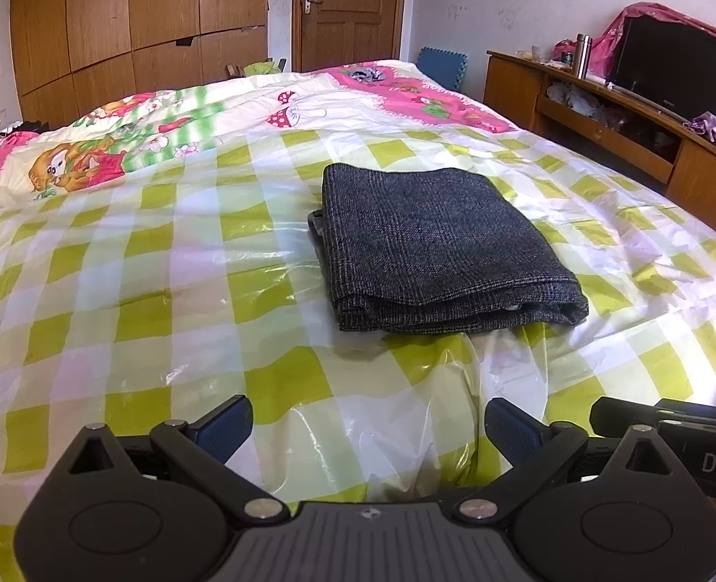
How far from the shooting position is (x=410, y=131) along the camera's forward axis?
24.02 inches

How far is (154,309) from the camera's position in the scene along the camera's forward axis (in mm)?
271

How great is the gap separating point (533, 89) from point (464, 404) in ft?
4.514

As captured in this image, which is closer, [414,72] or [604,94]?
[604,94]

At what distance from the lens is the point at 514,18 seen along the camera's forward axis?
1.454 metres

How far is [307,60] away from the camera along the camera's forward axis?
2317 millimetres

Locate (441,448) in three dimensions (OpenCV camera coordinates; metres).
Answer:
(0.049, 0.093, 0.198)

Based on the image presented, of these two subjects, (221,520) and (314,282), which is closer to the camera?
(221,520)

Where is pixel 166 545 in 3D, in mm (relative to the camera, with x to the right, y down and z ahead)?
(-32, 41, 42)

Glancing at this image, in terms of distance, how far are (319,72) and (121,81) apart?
4.712 feet

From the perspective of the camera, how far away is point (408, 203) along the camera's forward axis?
0.319m

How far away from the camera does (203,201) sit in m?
0.411

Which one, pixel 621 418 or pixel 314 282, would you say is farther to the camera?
pixel 314 282

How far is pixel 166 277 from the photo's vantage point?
0.987 feet

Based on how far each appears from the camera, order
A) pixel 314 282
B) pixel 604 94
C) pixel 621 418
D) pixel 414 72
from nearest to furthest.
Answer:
pixel 621 418
pixel 314 282
pixel 604 94
pixel 414 72

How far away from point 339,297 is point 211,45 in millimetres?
2209

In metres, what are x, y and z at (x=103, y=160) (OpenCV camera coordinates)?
(-0.490, -0.256, 0.545)

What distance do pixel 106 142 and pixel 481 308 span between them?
798mm

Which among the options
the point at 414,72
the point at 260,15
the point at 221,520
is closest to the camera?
the point at 221,520

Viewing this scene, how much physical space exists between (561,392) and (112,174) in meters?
0.694

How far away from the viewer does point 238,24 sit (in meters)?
1.635

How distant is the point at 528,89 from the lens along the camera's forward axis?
114.0 centimetres

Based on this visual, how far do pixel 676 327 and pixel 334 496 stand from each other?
0.331 metres
